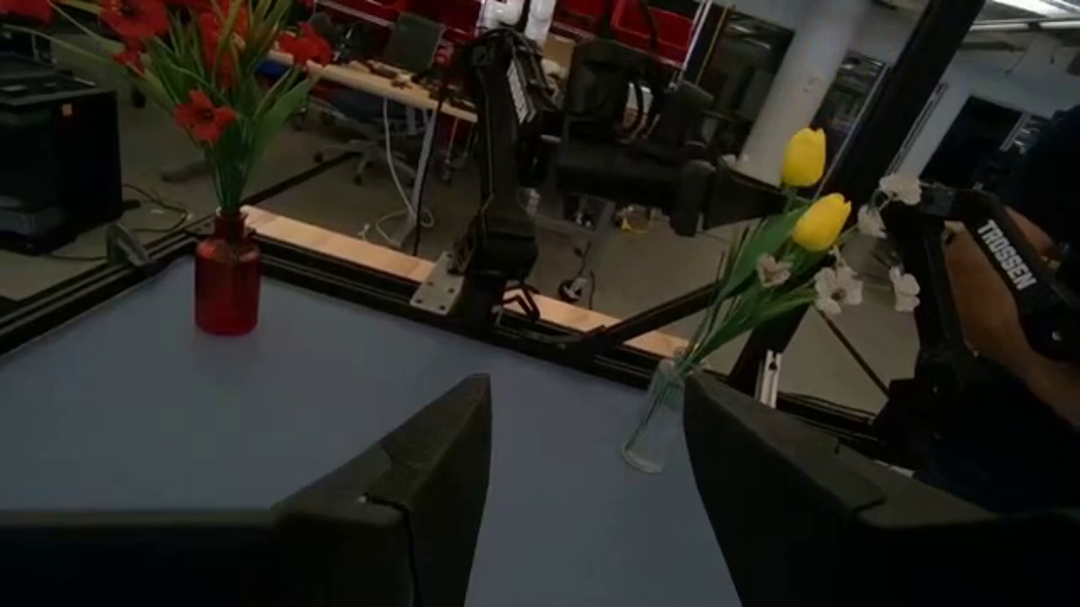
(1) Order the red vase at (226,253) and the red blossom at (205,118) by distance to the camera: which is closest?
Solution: red blossom
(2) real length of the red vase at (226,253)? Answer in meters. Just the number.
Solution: 0.124
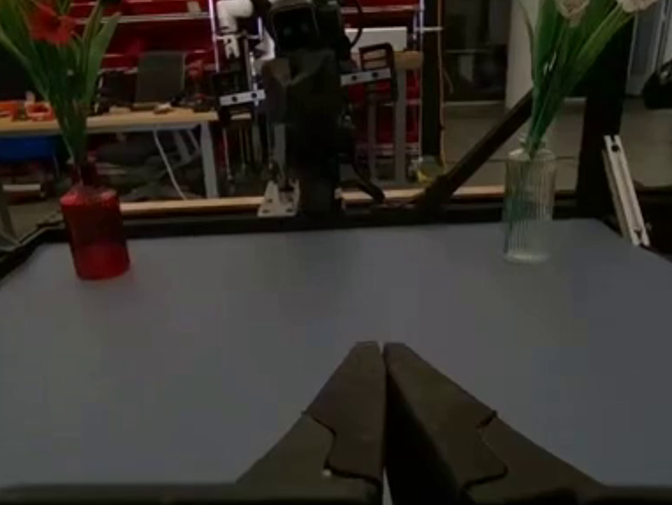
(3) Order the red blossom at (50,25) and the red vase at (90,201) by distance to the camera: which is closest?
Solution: red blossom
